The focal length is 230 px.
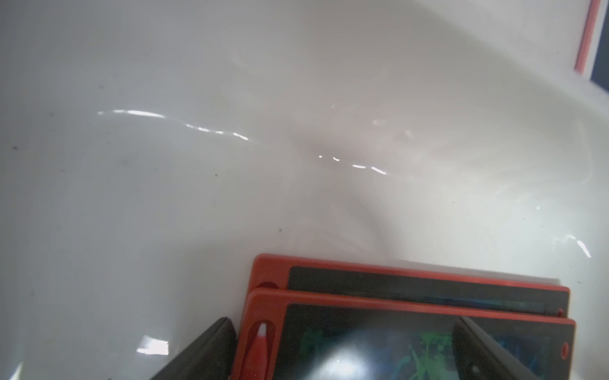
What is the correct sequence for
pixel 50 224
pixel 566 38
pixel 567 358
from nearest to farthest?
pixel 50 224 < pixel 567 358 < pixel 566 38

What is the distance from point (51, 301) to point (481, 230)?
20.6cm

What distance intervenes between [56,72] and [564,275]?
27.9 cm

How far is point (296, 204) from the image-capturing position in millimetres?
111

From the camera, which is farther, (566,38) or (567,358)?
(566,38)

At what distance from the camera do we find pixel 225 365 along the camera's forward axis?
3.37 inches

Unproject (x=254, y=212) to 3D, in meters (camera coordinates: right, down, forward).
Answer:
(-0.022, 0.010, 0.108)

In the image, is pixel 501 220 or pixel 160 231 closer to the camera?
pixel 160 231

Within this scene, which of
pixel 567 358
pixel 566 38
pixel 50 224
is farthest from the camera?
pixel 566 38

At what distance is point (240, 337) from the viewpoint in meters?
0.090

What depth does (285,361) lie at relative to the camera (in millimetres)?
92

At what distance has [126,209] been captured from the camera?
0.098 meters

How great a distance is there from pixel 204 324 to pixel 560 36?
0.958ft

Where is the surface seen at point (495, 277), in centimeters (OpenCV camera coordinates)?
(11.5, 4.9, 12.8)

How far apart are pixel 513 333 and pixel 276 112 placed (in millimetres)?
162

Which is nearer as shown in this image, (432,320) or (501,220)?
(432,320)

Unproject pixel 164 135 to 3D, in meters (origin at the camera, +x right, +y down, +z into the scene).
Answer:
(-0.056, -0.020, 0.098)

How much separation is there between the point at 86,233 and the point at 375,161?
0.127 m

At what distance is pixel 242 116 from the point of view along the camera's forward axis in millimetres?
102

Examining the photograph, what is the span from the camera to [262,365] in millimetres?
89

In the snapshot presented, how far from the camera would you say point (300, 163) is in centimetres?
10.9

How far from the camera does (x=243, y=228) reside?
10.9 cm

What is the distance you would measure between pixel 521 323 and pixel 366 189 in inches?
4.33
